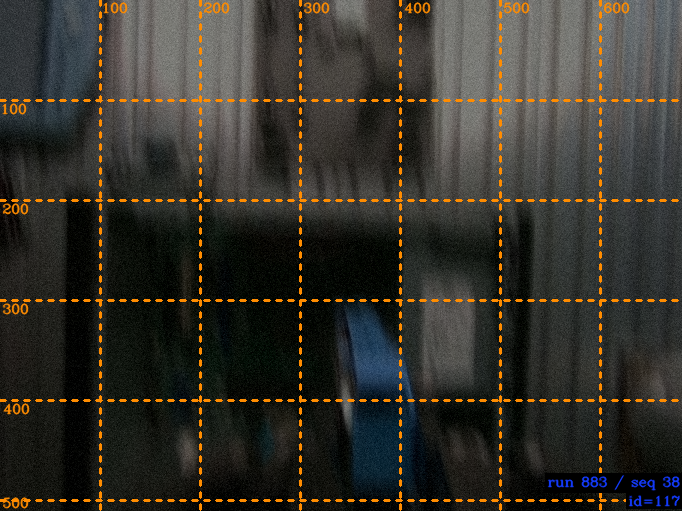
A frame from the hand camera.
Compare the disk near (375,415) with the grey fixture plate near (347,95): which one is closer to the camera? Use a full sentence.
Comparing the disk near (375,415) and the grey fixture plate near (347,95), the smaller distance from the camera belongs to the disk.
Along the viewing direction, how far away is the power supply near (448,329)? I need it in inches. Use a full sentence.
The distance from the camera to the power supply near (448,329) is 13.6 in.
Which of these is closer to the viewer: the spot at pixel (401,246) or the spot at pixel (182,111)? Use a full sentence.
From the camera's viewpoint, the closer of the spot at pixel (401,246) and the spot at pixel (182,111) is the spot at pixel (401,246).
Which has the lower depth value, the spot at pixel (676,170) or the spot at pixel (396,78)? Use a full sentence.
Of the spot at pixel (676,170) and the spot at pixel (396,78), nearest the camera position is the spot at pixel (396,78).
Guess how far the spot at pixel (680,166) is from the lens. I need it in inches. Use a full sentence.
From the lens, the spot at pixel (680,166) is about 20.4 in away.
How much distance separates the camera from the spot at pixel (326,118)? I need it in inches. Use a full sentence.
The camera depth at the spot at pixel (326,118) is 19.2 in.
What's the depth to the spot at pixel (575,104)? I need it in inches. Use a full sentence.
The camera depth at the spot at pixel (575,104) is 20.1 in.
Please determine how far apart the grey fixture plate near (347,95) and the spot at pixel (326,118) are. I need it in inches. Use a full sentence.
The 3D distance between the grey fixture plate near (347,95) and the spot at pixel (326,118) comes to 1.5 in.
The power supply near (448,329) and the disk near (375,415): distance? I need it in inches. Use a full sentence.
The disk near (375,415) lies at a distance from the power supply near (448,329) of about 8.7 in.
